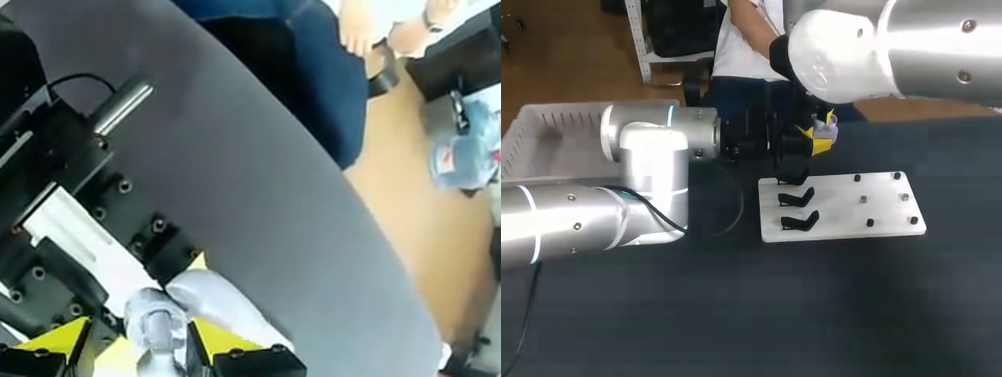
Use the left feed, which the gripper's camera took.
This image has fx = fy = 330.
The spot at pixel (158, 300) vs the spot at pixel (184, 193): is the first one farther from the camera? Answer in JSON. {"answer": false}
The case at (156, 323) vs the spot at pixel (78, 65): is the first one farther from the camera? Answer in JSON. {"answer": false}
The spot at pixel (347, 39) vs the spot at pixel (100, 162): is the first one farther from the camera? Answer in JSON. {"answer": true}
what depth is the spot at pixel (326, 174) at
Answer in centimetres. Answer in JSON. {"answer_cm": 36.9}
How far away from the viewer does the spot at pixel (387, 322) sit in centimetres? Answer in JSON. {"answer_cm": 40.6}
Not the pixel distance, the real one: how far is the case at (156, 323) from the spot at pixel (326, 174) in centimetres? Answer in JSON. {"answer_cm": 29.7}
